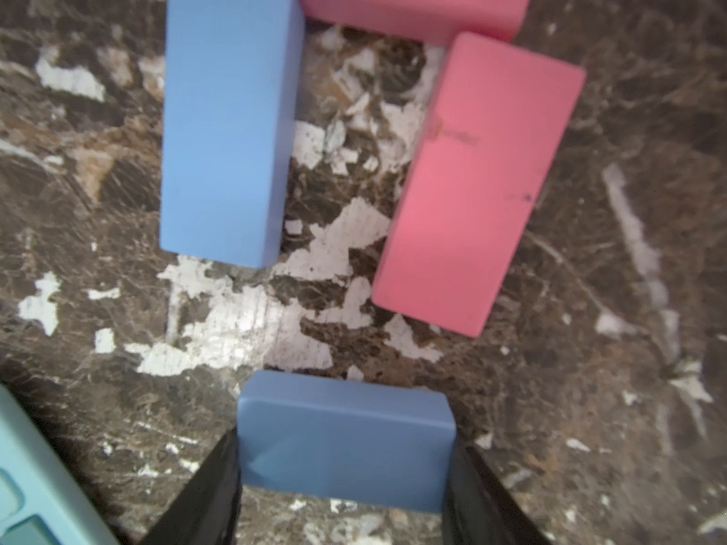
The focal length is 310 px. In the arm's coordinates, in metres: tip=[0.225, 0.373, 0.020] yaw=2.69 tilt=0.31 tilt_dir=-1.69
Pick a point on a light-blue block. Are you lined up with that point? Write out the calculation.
Light-blue block: at (344, 439)
Where the gripper would land: (341, 447)
Gap right in the image ≈ 0.002 m
Gap up in the image ≈ 0.009 m
Image right, in the arm's axes = (cos(yaw), sin(yaw)) = (cos(2.69), sin(2.69)) = (-0.900, 0.436)
Image up, in the arm's axes = (-sin(yaw), cos(yaw)) = (-0.436, -0.900)
Move = gap right × image right + gap up × image up = 0.002 × (-0.900, 0.436) + 0.009 × (-0.436, -0.900) = (-0.006, -0.007) m
Goal = tip + move = (0.225, 0.373) + (-0.006, -0.007) = (0.219, 0.366) m
Length of the move = √((-0.006)² + (-0.007)²) = 0.009 m
Lined up (within 0.02 m)? 0.009 < 0.02, so yes
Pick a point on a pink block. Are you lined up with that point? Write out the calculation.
Pink block: at (507, 93)
Where the gripper would land: (341, 447)
Gap right in the image ≈ 0.037 m
Gap up in the image ≈ 0.090 m
Image right, in the arm's axes = (cos(yaw), sin(yaw)) = (cos(2.69), sin(2.69)) = (-0.900, 0.436)
Image up, in the arm's axes = (-sin(yaw), cos(yaw)) = (-0.436, -0.900)
Move = gap right × image right + gap up × image up = 0.037 × (-0.900, 0.436) + 0.090 × (-0.436, -0.900) = (-0.073, -0.065) m
Goal = tip + move = (0.225, 0.373) + (-0.073, -0.065) = (0.152, 0.308) m
Length of the move = √((-0.073)² + (-0.065)²) = 0.098 m
Lined up (within 0.02 m)? 0.098 ≥ 0.02, so no
